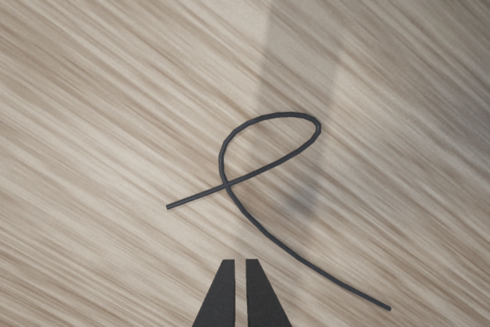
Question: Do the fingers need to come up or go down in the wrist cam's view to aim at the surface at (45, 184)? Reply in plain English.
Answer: Up from the camera's view.

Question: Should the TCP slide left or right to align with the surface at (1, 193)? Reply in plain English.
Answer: I'd say left.

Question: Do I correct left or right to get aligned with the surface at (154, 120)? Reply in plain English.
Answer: The surface at (154, 120)? left.

